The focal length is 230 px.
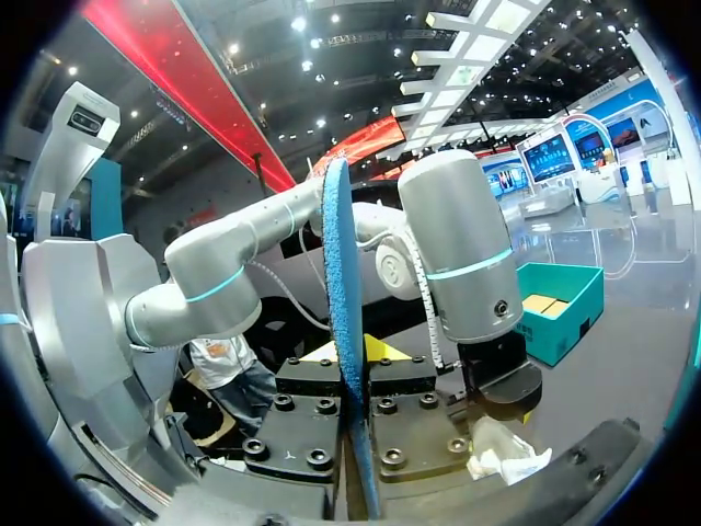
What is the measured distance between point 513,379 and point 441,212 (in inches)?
7.29

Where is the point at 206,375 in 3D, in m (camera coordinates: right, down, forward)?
(-0.801, 0.667, 0.955)

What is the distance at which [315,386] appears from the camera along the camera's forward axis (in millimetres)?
75

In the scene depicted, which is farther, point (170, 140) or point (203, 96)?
point (170, 140)

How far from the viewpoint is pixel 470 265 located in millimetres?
185

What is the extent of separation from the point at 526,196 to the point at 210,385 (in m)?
8.29

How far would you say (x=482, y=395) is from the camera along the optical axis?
6.86 inches

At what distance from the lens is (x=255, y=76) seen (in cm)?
397.0

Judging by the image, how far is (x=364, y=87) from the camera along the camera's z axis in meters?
5.35

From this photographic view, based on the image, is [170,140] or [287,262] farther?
[170,140]

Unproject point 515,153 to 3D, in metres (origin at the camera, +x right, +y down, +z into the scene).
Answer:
(5.699, -3.485, 6.155)

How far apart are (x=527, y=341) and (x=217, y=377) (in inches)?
54.31

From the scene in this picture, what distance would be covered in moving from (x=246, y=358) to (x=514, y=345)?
1340 millimetres

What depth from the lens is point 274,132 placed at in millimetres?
5891

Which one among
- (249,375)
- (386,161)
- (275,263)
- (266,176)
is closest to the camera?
(249,375)

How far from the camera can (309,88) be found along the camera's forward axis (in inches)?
191.91

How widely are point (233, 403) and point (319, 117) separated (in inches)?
274.93

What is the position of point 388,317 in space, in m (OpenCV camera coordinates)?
(0.426, 0.775, 2.722)

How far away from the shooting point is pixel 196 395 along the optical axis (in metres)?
1.32

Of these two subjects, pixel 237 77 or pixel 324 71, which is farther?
pixel 324 71

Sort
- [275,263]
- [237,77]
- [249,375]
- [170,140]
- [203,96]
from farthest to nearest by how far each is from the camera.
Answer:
[170,140], [237,77], [203,96], [275,263], [249,375]

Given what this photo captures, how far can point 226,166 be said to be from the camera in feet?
18.82

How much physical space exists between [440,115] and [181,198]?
8.94 meters
